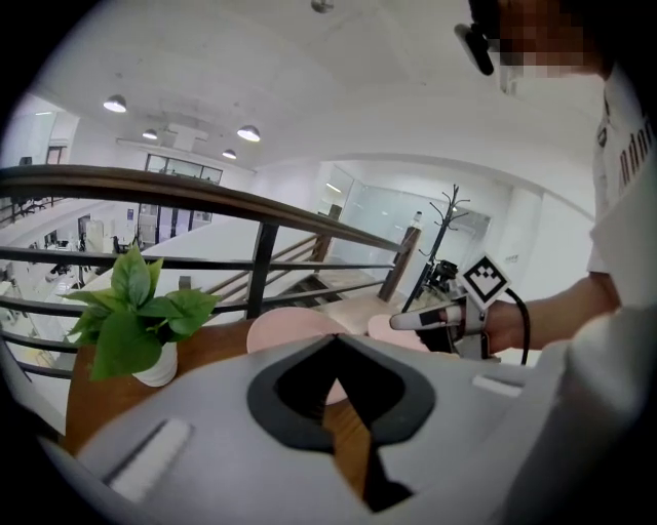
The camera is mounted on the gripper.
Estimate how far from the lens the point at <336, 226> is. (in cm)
68.7 cm
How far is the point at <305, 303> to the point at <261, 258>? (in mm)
1890 mm
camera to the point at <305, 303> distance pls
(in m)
2.288 m
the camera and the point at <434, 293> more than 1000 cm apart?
no
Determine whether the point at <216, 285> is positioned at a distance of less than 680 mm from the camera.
no
